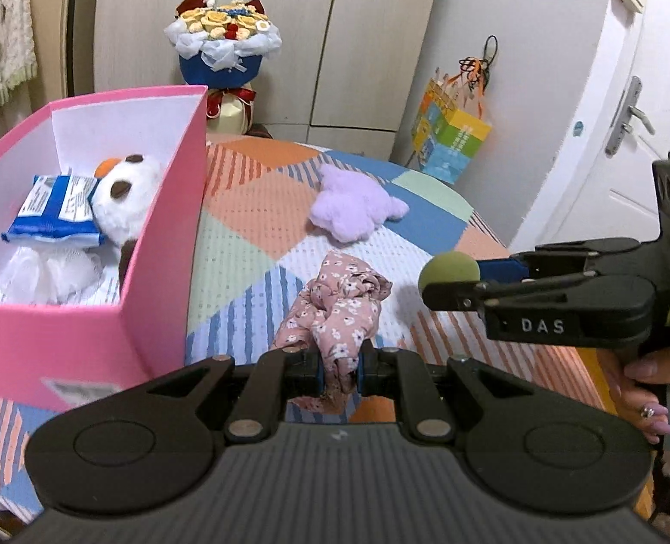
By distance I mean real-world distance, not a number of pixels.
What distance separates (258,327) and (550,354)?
0.27 m

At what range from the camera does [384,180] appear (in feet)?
1.45

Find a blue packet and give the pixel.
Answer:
(59, 210)

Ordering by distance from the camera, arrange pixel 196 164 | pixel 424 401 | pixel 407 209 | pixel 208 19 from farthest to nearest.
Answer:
pixel 208 19, pixel 407 209, pixel 196 164, pixel 424 401

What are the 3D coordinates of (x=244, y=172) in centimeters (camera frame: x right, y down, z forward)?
(-11.3, -12.4, 37.8)

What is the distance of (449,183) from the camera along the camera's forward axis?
0.87m

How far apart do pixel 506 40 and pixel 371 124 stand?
1.894 ft

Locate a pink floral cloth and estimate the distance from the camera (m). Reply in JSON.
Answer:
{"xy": [341, 305], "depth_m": 0.136}

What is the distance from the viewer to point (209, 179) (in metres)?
0.35

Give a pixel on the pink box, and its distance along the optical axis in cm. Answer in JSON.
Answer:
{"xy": [162, 270], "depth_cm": 14.0}

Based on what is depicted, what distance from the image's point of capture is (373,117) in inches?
40.86

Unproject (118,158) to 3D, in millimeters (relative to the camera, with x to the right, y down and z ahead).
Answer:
(-250, -128, 292)

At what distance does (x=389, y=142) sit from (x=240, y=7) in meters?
0.76

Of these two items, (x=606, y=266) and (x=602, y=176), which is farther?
(x=602, y=176)

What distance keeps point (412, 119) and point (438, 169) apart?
1.348ft

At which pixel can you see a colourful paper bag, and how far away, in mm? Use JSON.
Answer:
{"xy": [452, 137], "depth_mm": 685}

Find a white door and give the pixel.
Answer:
[614,124]

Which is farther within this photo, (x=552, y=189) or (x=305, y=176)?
(x=552, y=189)

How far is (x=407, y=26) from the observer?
2.664 ft

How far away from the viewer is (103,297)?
0.652 ft

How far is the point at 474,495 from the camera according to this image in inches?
1.62

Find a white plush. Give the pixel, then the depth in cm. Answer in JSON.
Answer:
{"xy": [128, 197], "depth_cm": 20.4}

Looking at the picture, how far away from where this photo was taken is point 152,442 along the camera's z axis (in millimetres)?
50
